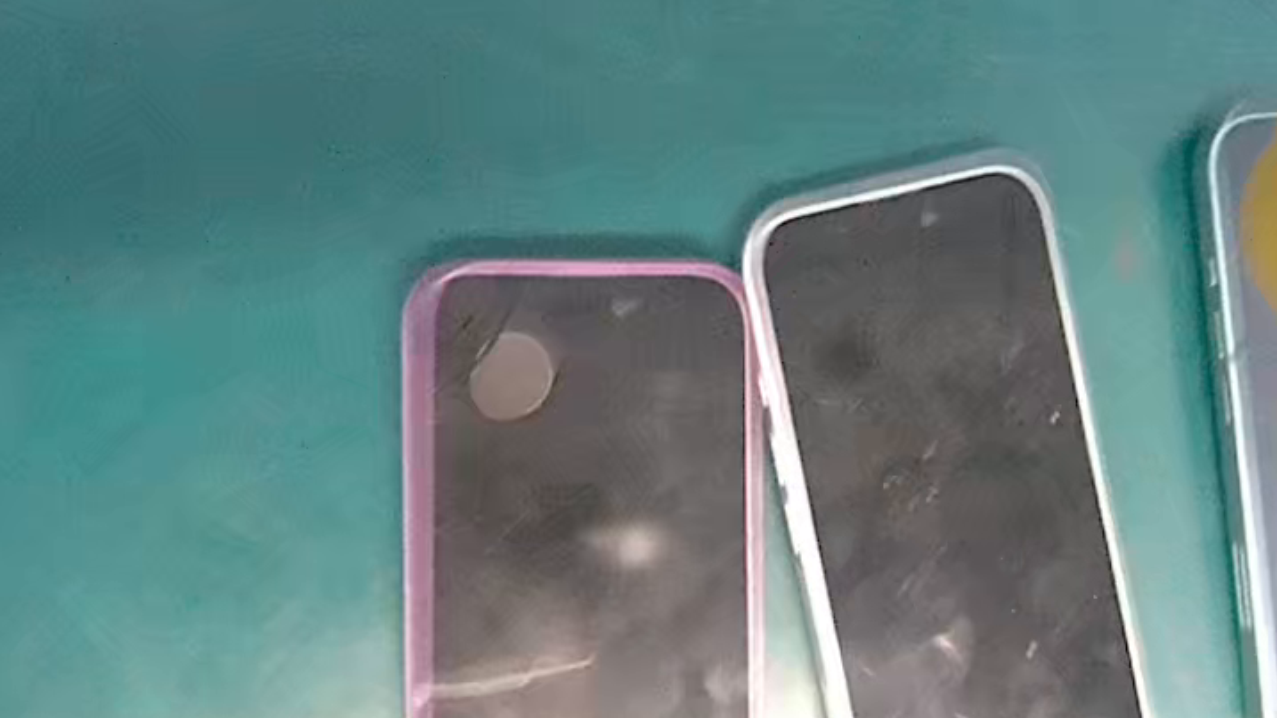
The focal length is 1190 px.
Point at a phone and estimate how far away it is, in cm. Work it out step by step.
Position in the image: (923, 366)
Edges: (800, 559), (1104, 499)
Span in pixels = √((1104 - 800)² + (559 - 499)²) = 310 px
Actual span ≈ 7.1 cm
Distance = focal length · actual span / span in pixels = 1190 · 7.1 / 310 = 27.3 cm
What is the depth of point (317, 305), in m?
0.24
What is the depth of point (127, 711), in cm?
22.9
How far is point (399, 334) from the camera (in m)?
0.24
